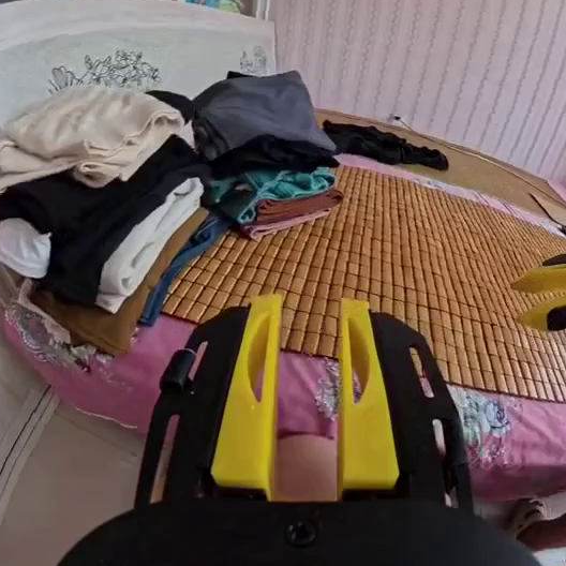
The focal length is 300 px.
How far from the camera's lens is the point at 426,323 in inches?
21.81

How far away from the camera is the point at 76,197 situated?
1.259ft

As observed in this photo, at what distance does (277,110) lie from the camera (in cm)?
68.3

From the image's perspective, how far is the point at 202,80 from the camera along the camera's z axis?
46.31 inches

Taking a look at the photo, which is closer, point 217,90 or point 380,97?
point 217,90

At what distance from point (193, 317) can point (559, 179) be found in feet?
9.314

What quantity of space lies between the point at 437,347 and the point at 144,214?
573 millimetres

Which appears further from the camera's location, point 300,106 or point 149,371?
point 300,106

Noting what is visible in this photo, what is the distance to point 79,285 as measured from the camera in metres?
0.414

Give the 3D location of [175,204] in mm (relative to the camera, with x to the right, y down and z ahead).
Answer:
(-204, -147, 541)

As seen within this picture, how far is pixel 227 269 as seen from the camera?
2.114 ft

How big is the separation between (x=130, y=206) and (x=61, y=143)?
15.5 cm

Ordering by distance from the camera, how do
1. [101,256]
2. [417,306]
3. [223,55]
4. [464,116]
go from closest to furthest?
1. [101,256]
2. [417,306]
3. [223,55]
4. [464,116]

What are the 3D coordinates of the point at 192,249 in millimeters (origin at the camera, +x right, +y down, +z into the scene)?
(-195, -73, 635)

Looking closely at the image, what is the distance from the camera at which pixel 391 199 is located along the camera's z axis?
3.203 ft

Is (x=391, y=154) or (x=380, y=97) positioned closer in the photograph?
(x=391, y=154)

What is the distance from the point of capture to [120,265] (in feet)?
1.409

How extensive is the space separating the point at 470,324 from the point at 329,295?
311 mm

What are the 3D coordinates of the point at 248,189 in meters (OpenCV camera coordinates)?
(-0.082, -0.213, 0.671)

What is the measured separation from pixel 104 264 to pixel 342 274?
464 millimetres

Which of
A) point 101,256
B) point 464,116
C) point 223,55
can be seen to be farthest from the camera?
point 464,116

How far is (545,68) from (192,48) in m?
2.311

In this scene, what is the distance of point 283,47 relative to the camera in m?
1.880
